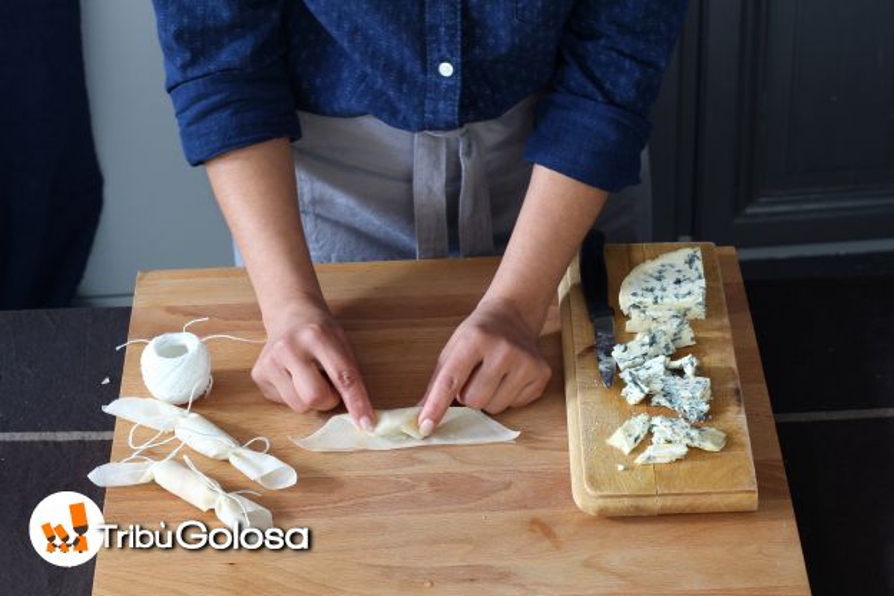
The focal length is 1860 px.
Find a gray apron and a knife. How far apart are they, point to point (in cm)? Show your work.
Gray apron: at (423, 188), depth ≈ 190.2 cm
Knife: at (598, 301), depth ≈ 176.3 cm
Offset in the image plane ≈ 20.4 cm
Depth offset = 190.2 − 176.3 = 13.9 cm
Straight-line distance = √(offset in the image plane² + depth offset²) = √(20.4² + 13.9²) = 24.7 cm
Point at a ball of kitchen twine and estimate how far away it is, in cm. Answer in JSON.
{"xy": [176, 367], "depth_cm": 167.7}
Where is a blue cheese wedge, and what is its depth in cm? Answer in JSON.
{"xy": [665, 287], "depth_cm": 175.9}
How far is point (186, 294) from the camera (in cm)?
184.7
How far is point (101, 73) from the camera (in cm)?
253.3
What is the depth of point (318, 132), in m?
1.904
